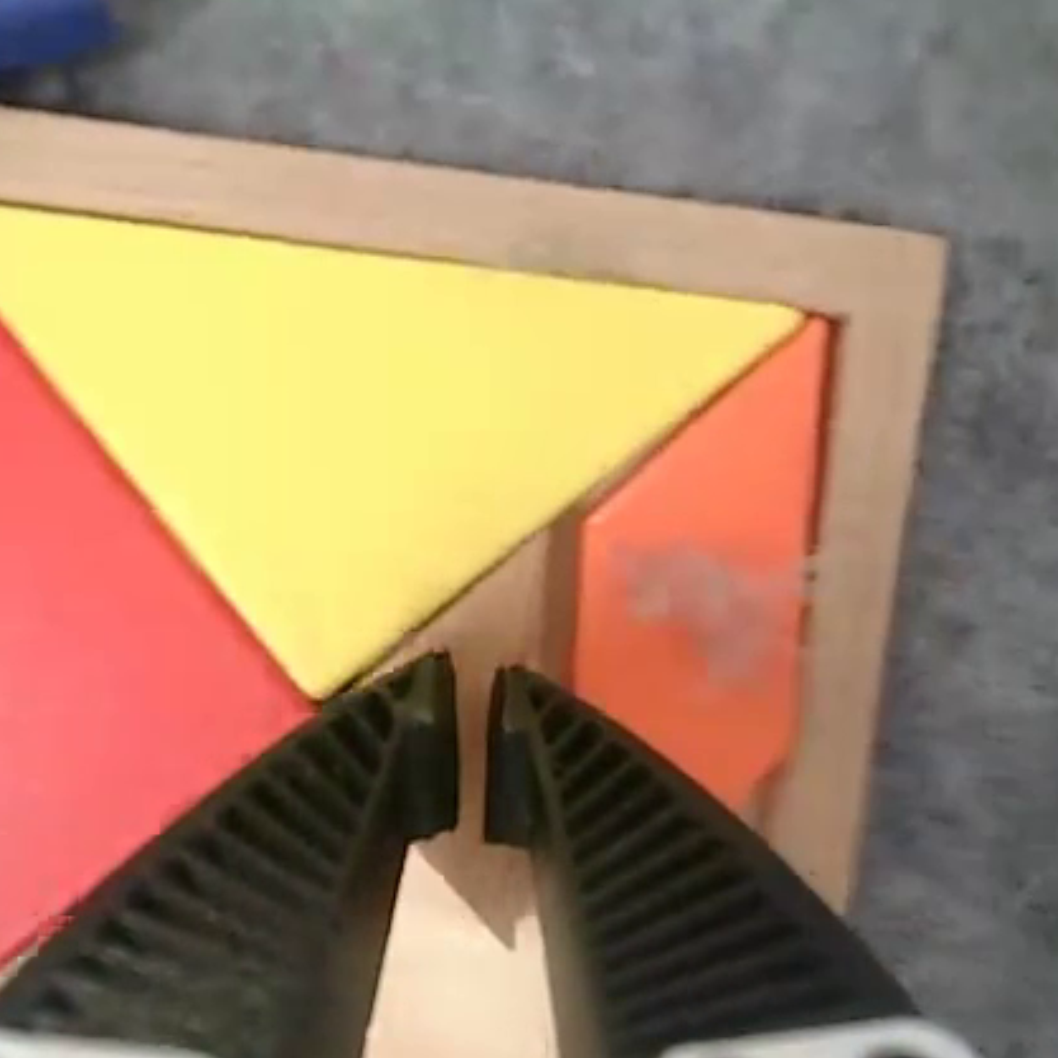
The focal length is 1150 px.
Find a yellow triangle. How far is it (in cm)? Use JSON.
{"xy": [338, 407], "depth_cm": 12.8}
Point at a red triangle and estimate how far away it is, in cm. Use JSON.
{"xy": [21, 666], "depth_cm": 12.7}
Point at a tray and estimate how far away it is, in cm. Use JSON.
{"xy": [475, 204], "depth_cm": 12.8}
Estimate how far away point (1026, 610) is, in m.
0.139
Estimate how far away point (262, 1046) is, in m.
0.077
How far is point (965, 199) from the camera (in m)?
0.136
